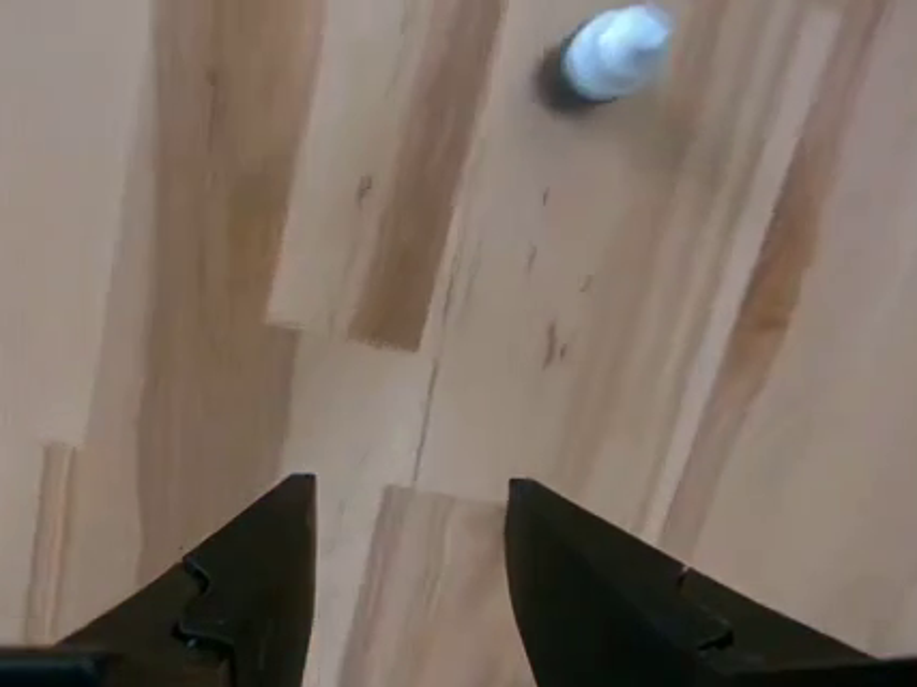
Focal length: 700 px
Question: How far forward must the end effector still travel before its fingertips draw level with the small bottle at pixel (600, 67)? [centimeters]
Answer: Estimated 6.8 cm.

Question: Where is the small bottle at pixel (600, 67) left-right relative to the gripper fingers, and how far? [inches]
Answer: 1.6 in right to line up with the small bottle at pixel (600, 67).

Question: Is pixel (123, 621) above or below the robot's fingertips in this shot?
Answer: In the shot, pixel (123, 621) is below the robot's fingertips.

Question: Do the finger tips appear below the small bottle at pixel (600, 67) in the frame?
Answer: Yes.

